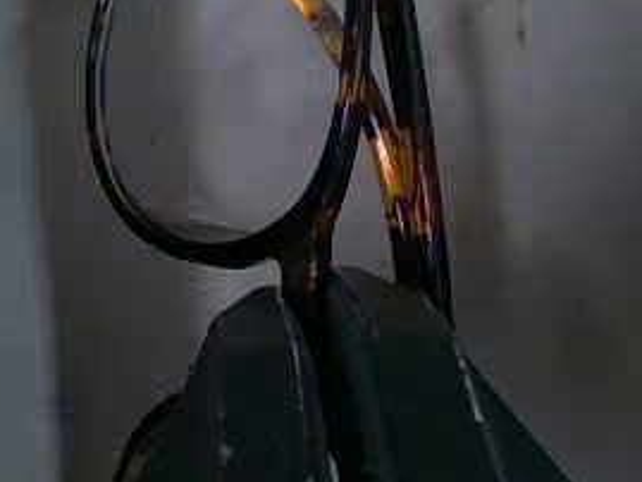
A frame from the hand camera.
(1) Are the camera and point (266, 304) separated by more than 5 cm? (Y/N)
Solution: Y
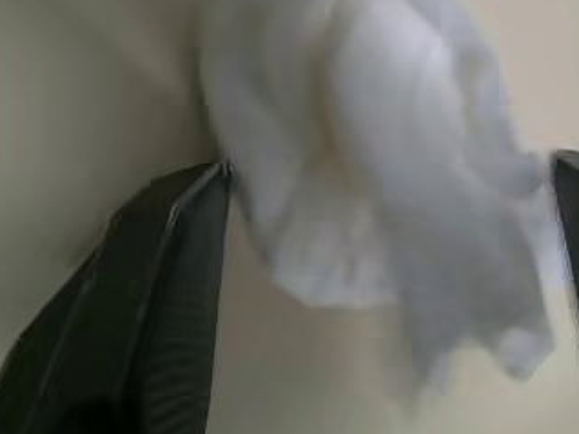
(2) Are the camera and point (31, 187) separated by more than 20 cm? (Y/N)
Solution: N
